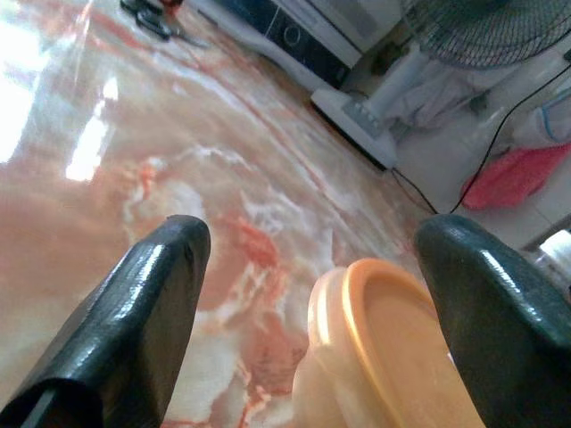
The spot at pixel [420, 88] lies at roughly 39.5 in from the camera.
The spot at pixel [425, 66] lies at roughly 30.5 in from the camera.
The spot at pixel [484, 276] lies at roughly 2.8 in from the camera.
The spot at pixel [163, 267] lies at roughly 2.8 in from the camera.
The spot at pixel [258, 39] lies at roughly 35.2 in from the camera.
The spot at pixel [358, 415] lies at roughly 4.7 in from the camera.
